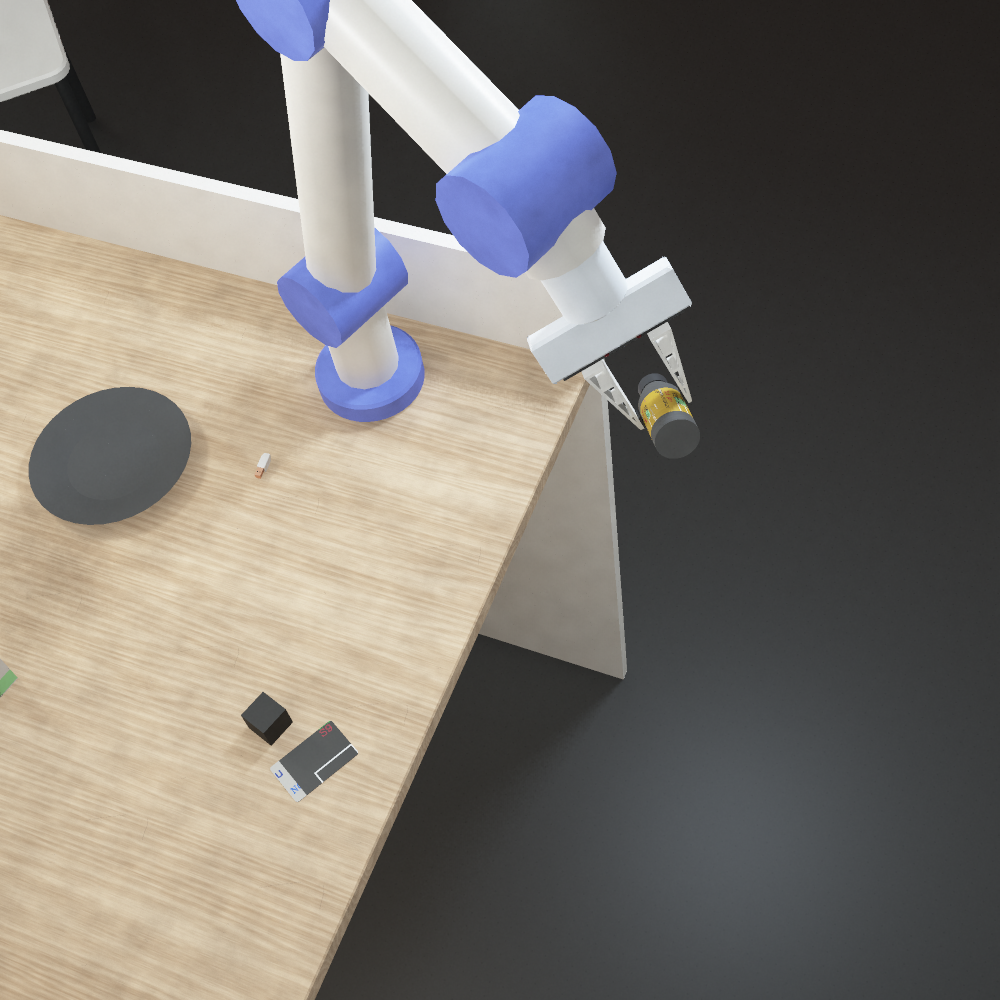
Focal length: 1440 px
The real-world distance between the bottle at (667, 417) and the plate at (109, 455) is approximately 0.83 meters.
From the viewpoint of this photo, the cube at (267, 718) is 1.59 meters away.
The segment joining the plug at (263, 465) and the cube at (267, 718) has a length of 0.36 meters.
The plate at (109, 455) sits 1.84 meters from the camera.
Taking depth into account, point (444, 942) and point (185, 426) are 1.06 meters apart.
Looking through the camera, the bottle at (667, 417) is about 1.33 meters away.
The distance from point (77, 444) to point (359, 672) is 0.52 meters.
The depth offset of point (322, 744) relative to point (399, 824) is -0.93 meters.
